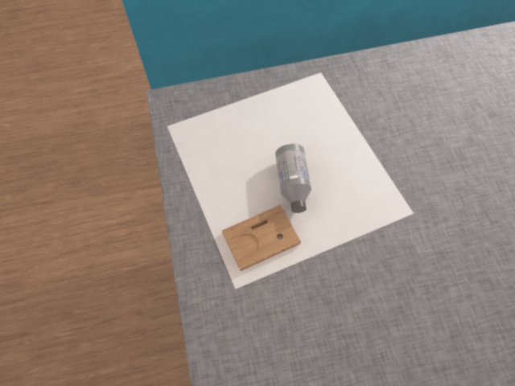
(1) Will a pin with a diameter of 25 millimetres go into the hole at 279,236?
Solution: No.
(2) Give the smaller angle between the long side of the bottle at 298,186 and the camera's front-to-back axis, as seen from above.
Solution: 4°.
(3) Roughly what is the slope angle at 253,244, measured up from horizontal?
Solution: 0°.
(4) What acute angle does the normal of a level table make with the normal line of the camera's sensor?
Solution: 28°.
